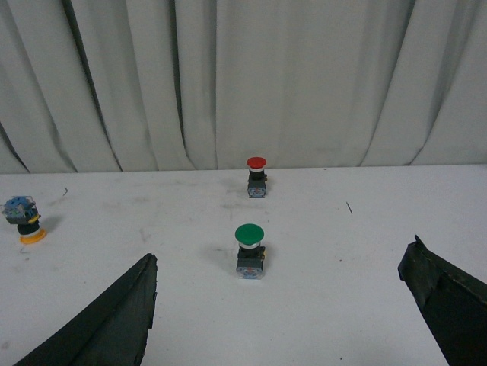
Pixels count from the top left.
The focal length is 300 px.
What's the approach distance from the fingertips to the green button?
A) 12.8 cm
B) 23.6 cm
B
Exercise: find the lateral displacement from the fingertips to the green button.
0.2 cm to the left
